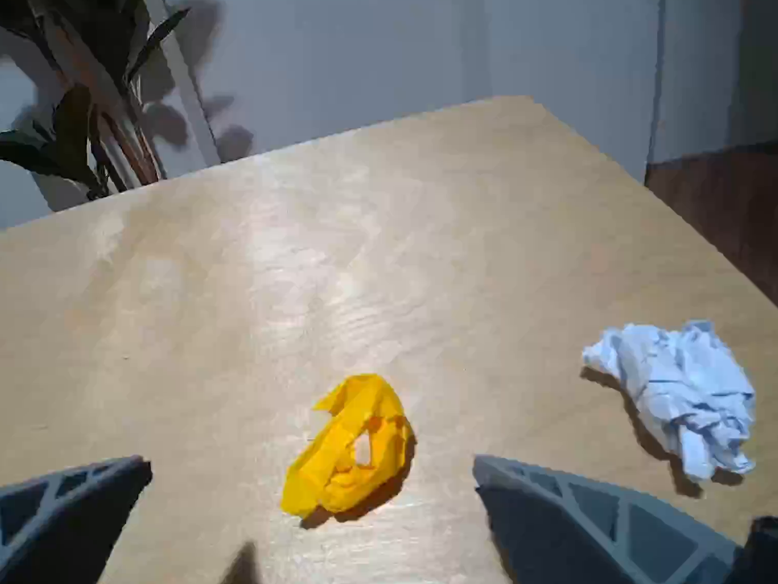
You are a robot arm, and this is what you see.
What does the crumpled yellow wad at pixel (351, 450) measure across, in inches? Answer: 1.2 inches
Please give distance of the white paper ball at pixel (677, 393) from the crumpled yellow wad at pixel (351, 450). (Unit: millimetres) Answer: 94 millimetres
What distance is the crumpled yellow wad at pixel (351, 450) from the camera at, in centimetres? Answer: 14.9 centimetres
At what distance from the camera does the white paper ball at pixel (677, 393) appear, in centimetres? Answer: 12.9 centimetres
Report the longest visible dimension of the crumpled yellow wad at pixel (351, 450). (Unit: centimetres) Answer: 4.5 centimetres
